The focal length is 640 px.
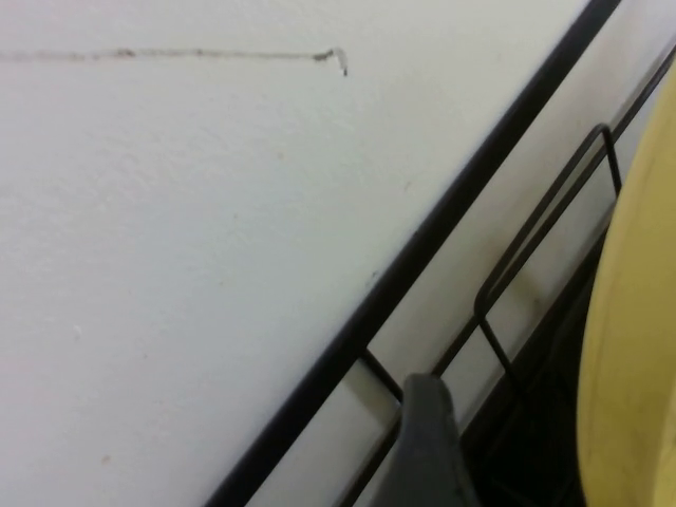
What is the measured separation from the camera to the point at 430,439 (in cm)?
8.8

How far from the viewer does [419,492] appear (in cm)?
7.5

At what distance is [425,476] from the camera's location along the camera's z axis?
3.09 inches

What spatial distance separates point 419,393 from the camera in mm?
104

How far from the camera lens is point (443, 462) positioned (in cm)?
8.2

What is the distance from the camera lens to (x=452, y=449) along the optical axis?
8.6 cm

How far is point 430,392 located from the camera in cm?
10.4
